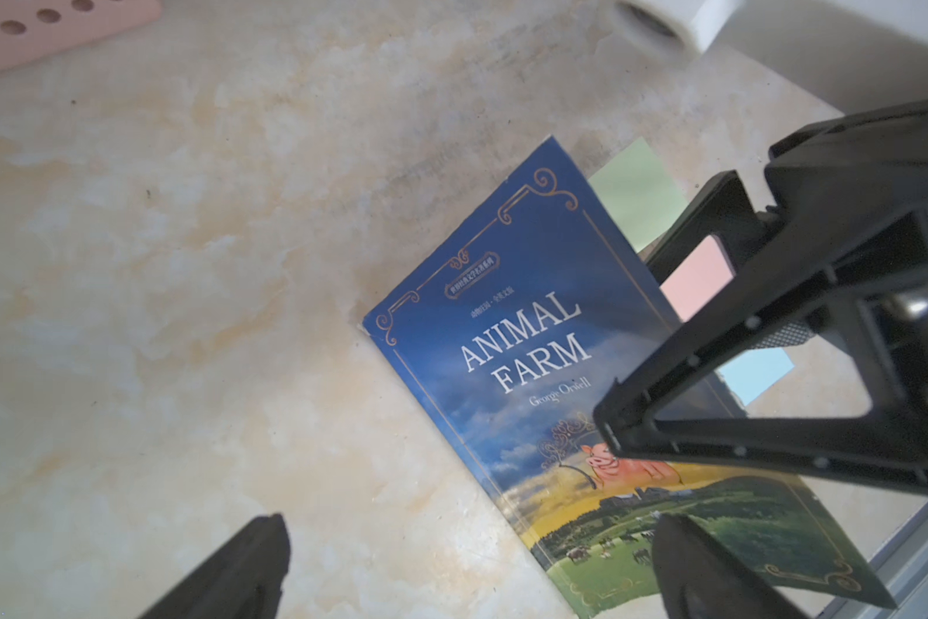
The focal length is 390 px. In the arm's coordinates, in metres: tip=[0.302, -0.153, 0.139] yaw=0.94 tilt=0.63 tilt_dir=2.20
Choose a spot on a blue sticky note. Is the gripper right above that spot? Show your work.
Blue sticky note: pixel (754, 370)
Where the gripper would land: (402, 417)
Offset right in the image ≈ 0.234 m
Offset up in the image ≈ 0.021 m
Image right, in the arm's axes = (cos(yaw), sin(yaw)) = (cos(0.94), sin(0.94)) = (0.590, 0.808)
Image up, in the arm's axes = (-sin(yaw), cos(yaw)) = (-0.808, 0.590)
Move = offset right · image right + offset up · image up = 0.234 · (0.590, 0.808) + 0.021 · (-0.808, 0.590) = (0.121, 0.201) m
Goal = tip + move = (0.302, -0.153) + (0.121, 0.201) = (0.423, 0.048) m
Length of the move = √(0.121² + 0.201²) = 0.235 m
Lined up (within 0.02 m)? 0.235 ≥ 0.02, so no
